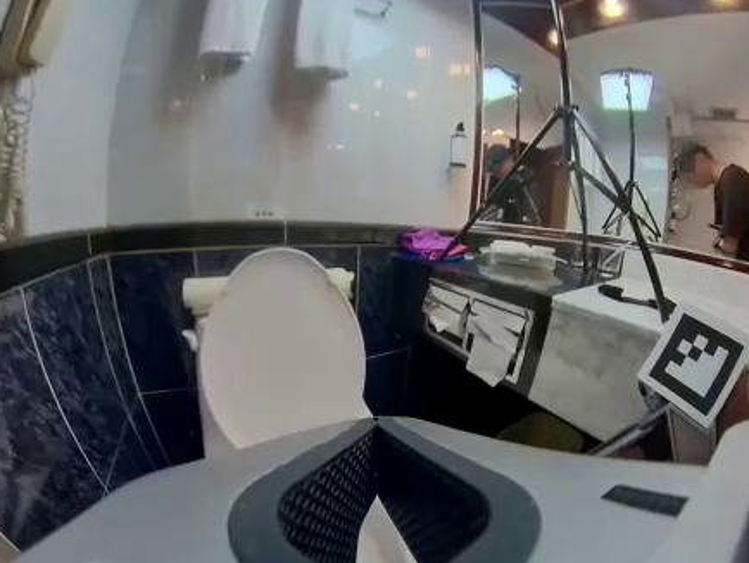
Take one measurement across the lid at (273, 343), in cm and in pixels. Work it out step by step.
True size: about 33.7 cm
Edge pixels: (199, 362), (355, 323)
Size in the image = sqrt((355 - 199)^2 + (362 - 323)^2) = 161 px
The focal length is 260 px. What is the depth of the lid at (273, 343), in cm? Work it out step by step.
Distance from the camera = focal length * true size / size in the image = 260 * 33.7 / 161 = 54.4 cm
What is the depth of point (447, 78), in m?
0.801
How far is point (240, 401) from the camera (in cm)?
47.7
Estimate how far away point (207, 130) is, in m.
0.523
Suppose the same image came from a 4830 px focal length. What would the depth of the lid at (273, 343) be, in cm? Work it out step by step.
Distance from the camera = focal length * true size / size in the image = 4830 * 33.7 / 161 = 1011.0 cm
